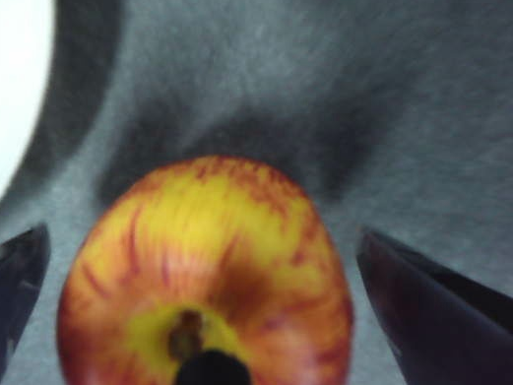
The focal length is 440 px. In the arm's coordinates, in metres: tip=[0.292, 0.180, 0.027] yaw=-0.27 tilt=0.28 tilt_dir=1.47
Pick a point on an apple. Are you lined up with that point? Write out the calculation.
Apple: at (203, 270)
Going straight down, the gripper lands at: (205, 236)
Offset right in the image ≈ 0.001 m
Offset up in the image ≈ 0.007 m, after correcting for the viewing angle (in raw pixels, the point is below the landing spot)
Image right, in the arm's axes = (cos(yaw), sin(yaw)) = (cos(-0.27), sin(-0.27)) = (0.964, -0.267)
Image up, in the arm's axes = (-sin(yaw), cos(yaw)) = (0.267, 0.964)
Move = offset right * image right + offset up * image up = 0.001 * (0.964, -0.267) + 0.007 * (0.267, 0.964) = (0.003, 0.006) m
New position = tip + move = (0.292, 0.180) + (0.003, 0.006) = (0.295, 0.186) m
Length of the move = sqrt(0.003^2 + 0.006^2) = 0.007 m
Lined up (within 0.02 m)? 0.007 < 0.02, so yes
